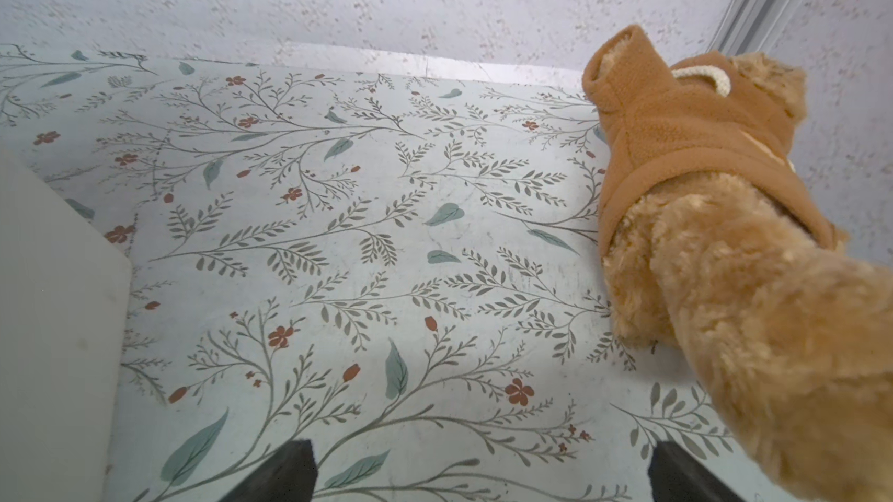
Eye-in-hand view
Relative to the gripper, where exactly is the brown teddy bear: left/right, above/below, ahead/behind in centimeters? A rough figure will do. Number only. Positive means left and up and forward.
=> -9, 3, 1
